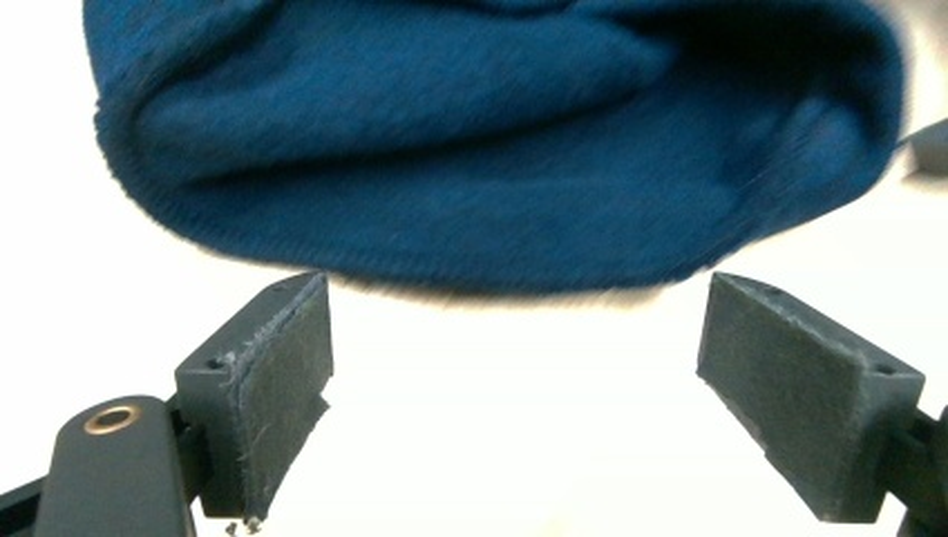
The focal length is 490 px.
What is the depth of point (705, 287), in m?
0.138
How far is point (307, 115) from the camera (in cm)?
13.3
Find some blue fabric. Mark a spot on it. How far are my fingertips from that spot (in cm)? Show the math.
Where the fingertips would meet: pixel (518, 296), depth ≈ 11.2 cm
Blue fabric: pixel (493, 135), depth ≈ 14.7 cm
Ahead = object depth - fingertip depth = 14.7 - 11.2 = 3.5 cm
Right of the fingertips ≈ -0.4 cm
Down from the fingertips ≈ -4.7 cm
Distance = √(ahead² + right² + down²) = √(3.5² + (-0.4)² + (-4.7)²) = 5.9 cm
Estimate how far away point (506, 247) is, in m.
0.137
